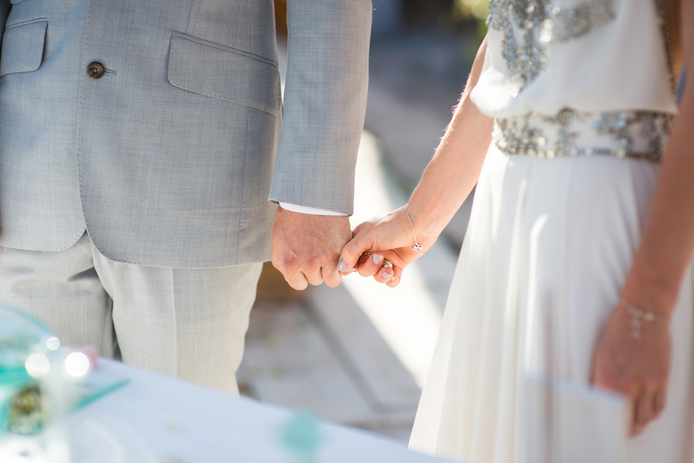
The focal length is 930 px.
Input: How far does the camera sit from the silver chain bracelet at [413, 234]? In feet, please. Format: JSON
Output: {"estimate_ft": 4.3}
